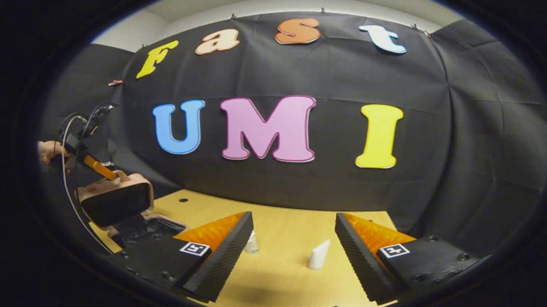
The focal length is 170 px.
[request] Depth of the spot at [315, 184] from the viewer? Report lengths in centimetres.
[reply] Roughly 61.5 centimetres
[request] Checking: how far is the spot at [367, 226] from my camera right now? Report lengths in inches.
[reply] Roughly 3.9 inches
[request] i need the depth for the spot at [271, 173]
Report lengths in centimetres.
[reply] Roughly 64.6 centimetres
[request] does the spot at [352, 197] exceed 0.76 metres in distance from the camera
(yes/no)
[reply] No
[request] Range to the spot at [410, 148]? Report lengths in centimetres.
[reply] Roughly 47.1 centimetres
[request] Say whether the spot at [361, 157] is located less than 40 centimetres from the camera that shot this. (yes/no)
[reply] No
